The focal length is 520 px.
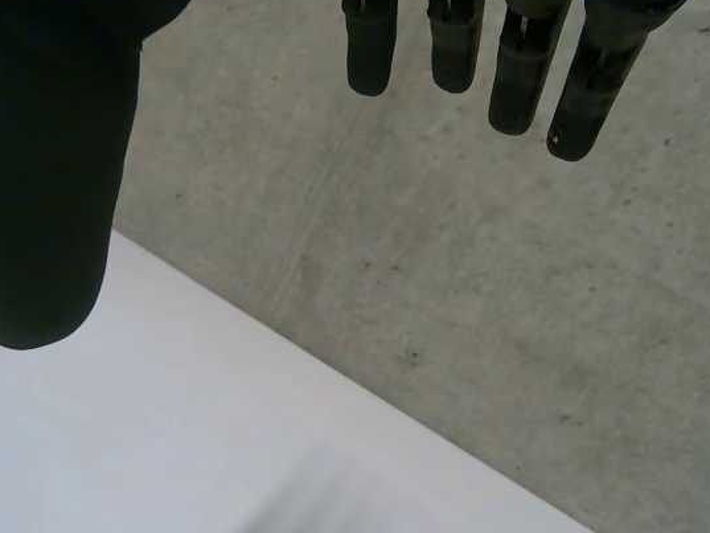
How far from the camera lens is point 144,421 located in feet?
1.58

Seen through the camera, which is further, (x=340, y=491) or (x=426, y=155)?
(x=426, y=155)

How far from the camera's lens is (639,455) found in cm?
61.8

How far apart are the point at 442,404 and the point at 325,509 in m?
0.24

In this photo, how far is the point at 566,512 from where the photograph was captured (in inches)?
25.49

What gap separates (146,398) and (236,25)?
20.42 inches

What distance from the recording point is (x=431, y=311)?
2.232 feet

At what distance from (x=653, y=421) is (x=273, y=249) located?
1.738ft

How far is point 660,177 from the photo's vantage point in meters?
0.59

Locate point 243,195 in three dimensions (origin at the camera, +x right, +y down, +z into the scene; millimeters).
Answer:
(-160, -102, 749)

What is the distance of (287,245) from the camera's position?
736mm

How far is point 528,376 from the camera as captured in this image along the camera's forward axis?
2.132 feet

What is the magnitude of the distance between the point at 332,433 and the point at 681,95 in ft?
1.77

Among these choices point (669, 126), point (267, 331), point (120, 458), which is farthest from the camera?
point (267, 331)

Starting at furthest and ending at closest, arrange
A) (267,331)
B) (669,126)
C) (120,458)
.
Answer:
(267,331)
(669,126)
(120,458)

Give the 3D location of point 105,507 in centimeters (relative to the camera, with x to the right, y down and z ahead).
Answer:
(-19.5, 18.8, 39.9)

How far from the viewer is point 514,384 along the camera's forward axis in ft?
2.15

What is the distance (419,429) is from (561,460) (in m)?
0.18

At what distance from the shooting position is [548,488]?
2.142 feet

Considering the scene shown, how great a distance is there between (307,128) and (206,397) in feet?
1.23

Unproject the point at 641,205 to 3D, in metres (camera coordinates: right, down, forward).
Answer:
(0.327, -0.069, 0.594)

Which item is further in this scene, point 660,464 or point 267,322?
point 267,322
